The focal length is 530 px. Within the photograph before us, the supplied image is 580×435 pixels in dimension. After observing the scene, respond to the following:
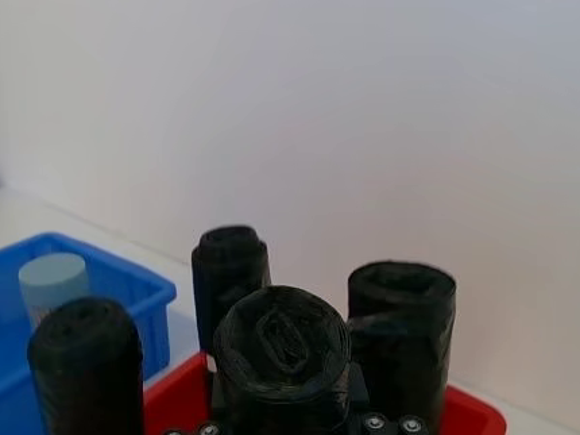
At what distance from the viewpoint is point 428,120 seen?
358mm

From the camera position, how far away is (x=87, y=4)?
0.529 metres

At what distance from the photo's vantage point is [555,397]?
0.374 meters

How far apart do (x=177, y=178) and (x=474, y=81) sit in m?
0.311

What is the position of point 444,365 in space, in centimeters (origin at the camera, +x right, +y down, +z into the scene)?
(6.9, 6.6, 23.8)

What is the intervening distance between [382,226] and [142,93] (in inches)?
10.96

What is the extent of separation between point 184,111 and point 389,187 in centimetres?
21.6

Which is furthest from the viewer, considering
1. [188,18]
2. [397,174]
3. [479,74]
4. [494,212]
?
[188,18]

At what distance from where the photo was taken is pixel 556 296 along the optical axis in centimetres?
34.8

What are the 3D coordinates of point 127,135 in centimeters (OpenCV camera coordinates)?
(-17.4, -8.7, 56.3)

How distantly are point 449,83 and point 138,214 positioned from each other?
0.388 meters

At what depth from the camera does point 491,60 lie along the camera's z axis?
1.054 feet

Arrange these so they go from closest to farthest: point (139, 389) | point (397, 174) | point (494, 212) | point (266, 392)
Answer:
point (266, 392) < point (139, 389) < point (494, 212) < point (397, 174)

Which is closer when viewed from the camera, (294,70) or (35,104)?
(294,70)

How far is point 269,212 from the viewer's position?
18.79 inches

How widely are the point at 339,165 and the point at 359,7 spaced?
0.378 ft

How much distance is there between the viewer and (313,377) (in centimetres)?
13.4

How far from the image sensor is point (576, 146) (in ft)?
1.017

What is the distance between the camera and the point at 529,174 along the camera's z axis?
331mm

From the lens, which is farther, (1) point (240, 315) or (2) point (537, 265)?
(2) point (537, 265)

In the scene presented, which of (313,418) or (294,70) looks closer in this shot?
(313,418)

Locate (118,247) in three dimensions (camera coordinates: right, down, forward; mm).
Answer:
(-201, 36, 616)

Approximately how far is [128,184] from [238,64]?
0.226 m
